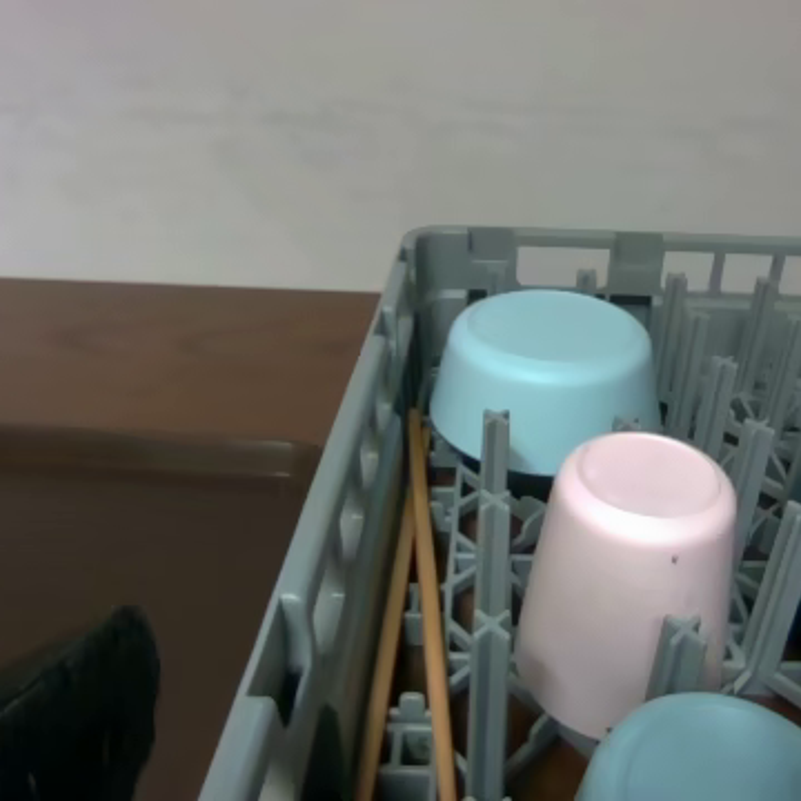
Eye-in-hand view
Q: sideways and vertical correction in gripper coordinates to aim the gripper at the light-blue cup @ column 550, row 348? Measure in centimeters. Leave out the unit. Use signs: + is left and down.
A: (-2.3, +4.5)
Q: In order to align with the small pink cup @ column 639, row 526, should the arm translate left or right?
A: right
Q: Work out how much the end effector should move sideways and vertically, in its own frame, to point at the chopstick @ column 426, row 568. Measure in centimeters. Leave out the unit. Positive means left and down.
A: (+3.1, +12.1)
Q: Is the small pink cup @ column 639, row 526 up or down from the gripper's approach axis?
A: down
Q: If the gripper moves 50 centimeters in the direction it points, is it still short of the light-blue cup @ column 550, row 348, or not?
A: nope
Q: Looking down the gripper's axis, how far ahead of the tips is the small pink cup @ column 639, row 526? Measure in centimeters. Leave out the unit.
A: 10.2
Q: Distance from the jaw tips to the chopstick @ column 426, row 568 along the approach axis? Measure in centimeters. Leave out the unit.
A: 17.6
